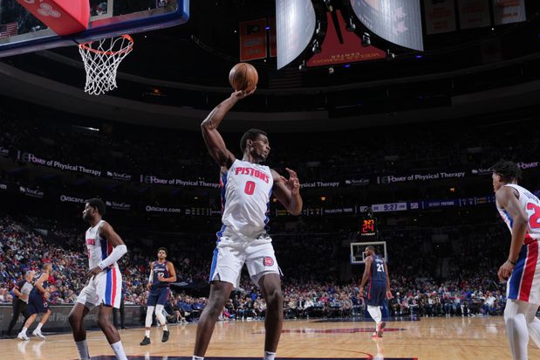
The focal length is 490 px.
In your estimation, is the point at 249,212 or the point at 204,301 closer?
the point at 249,212

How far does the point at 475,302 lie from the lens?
22.9 metres

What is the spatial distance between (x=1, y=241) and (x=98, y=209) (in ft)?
58.5

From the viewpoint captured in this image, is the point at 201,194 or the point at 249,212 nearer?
the point at 249,212

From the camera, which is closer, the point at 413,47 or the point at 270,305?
the point at 270,305

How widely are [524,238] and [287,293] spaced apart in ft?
82.2

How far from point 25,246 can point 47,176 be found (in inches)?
354

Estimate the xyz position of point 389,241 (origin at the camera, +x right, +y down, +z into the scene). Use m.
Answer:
(8.13, 4.21, 33.92)

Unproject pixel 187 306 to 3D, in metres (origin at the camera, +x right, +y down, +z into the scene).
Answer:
(-3.65, 5.62, 21.72)

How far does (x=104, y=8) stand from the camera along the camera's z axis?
725 centimetres

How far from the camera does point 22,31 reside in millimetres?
7387

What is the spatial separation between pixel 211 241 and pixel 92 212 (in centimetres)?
2947

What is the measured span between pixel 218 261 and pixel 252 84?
1541mm

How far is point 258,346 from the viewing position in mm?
8825

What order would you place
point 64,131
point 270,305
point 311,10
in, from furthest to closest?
1. point 64,131
2. point 311,10
3. point 270,305

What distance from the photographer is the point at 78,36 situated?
7276mm

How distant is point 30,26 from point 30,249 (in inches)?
669

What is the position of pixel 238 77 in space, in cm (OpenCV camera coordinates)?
(-27, -87, 423)

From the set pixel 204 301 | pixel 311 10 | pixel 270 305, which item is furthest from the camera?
pixel 204 301

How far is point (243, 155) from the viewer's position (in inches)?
167

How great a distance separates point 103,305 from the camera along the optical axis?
17.1 feet

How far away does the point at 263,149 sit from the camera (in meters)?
4.22

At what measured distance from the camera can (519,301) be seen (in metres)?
3.83
